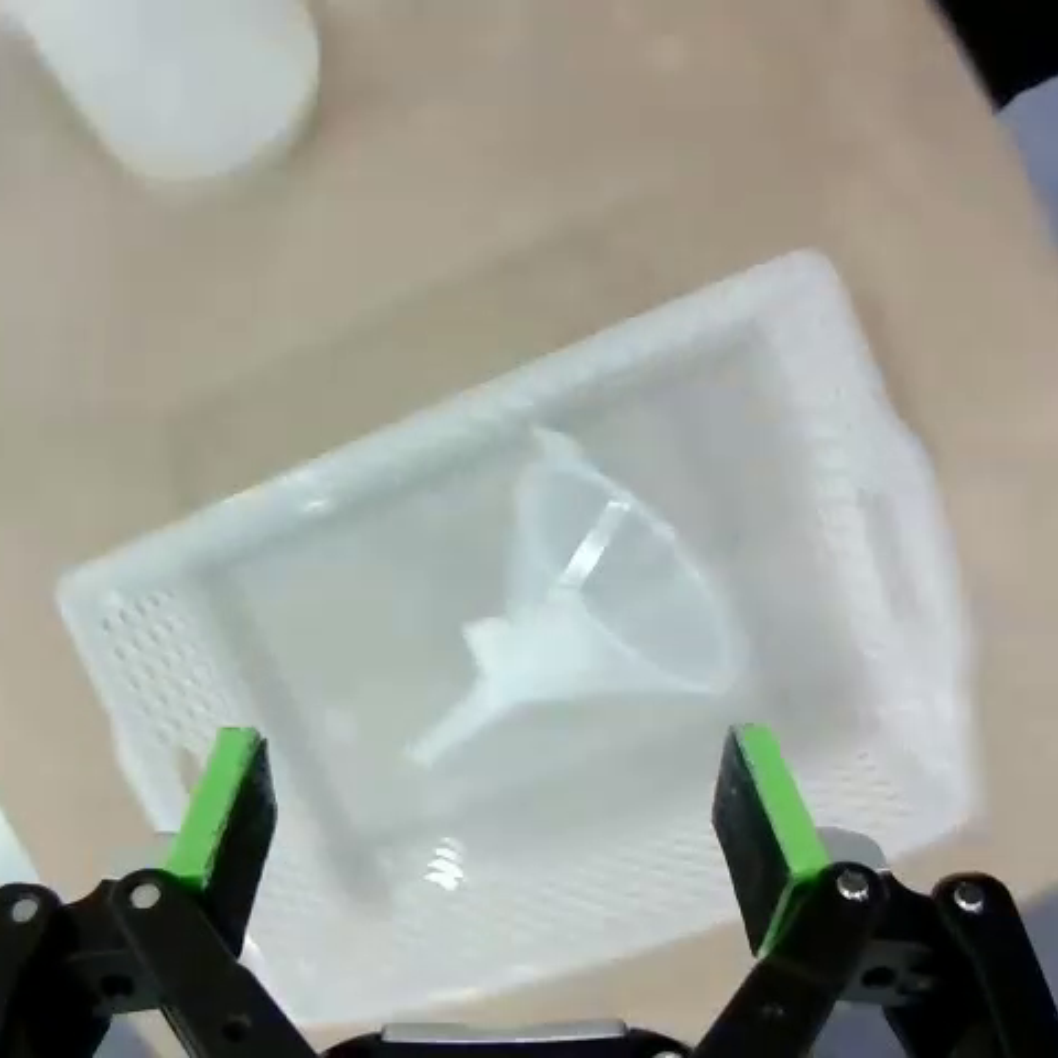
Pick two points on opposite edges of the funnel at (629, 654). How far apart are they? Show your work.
Real size ≈ 9.9 cm
Edges: (507, 605), (720, 691)
Size in the image = √((720 − 507)² + (691 − 605)²) = 230 px
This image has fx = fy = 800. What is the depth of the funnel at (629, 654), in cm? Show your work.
Depth = focal length × real size ÷ size in the image = 800 × 9.9 ÷ 230 = 34.4 cm
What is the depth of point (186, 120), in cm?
26.1
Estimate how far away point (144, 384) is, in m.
0.34
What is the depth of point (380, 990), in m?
0.29
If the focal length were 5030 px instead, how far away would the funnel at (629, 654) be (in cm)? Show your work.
Depth = focal length × real size ÷ size in the image = 5030 × 9.9 ÷ 230 = 216.5 cm
